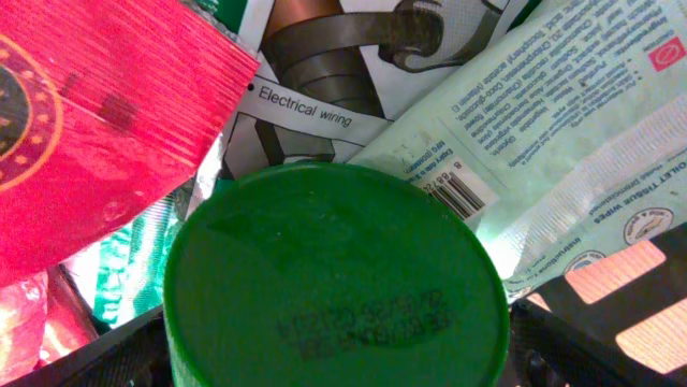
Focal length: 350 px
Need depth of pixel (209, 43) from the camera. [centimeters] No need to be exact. 6 centimeters.
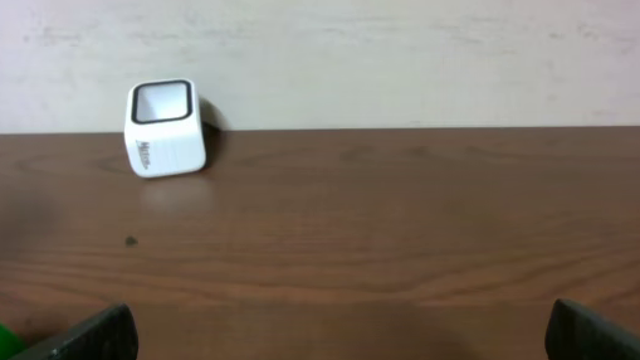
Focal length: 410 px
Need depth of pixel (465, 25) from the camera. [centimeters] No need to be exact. 54 centimeters.
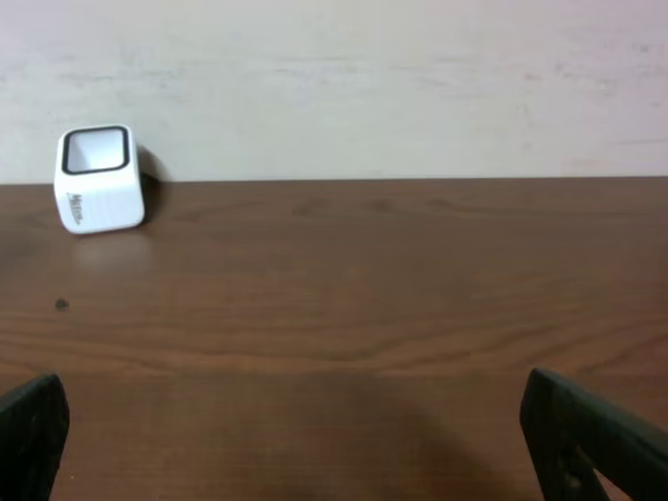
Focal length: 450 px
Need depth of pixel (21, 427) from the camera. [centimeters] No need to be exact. 7 centimeters.
